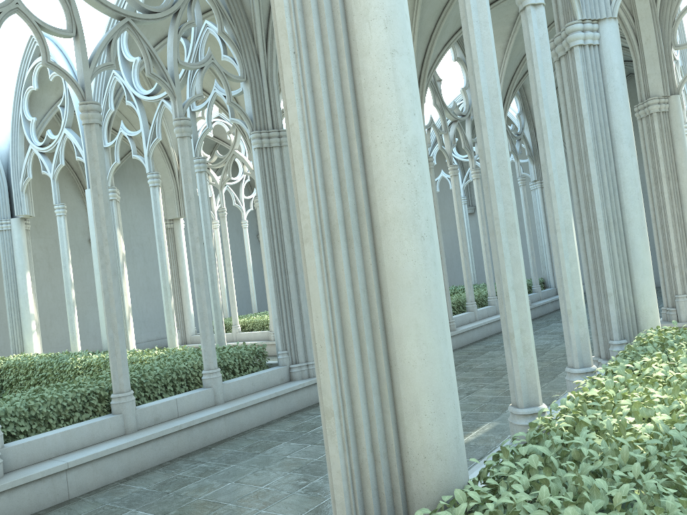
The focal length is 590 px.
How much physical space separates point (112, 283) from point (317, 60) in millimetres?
5039

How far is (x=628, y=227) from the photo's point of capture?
6.04 metres

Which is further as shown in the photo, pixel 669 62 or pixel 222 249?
pixel 222 249

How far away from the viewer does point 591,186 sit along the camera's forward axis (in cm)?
606

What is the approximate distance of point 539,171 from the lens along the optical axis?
62.4ft

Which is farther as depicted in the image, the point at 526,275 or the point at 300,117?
the point at 526,275

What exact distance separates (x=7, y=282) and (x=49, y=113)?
4.09 metres

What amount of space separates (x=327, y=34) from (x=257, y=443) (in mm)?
5460

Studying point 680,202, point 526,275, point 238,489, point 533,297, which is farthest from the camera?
point 526,275

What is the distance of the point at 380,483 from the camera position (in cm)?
230

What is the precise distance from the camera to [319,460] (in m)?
5.89

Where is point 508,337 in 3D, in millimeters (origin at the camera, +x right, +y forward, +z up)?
(1072, 3855, -520)

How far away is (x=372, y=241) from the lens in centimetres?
237

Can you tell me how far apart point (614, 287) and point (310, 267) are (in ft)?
15.3

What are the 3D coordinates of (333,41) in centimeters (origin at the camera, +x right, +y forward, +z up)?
(-4, 237, 86)

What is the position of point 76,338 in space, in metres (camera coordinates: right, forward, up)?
(-5.69, 12.67, -1.74)

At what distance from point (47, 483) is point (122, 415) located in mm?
1111

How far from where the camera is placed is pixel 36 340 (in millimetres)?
13933

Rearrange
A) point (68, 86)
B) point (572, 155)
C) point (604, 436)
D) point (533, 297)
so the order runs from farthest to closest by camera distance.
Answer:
point (533, 297) > point (68, 86) > point (572, 155) > point (604, 436)

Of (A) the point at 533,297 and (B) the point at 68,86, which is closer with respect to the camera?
(B) the point at 68,86

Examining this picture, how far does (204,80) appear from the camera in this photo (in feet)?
49.1

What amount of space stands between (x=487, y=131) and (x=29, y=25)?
5.21m

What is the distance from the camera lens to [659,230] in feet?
32.8
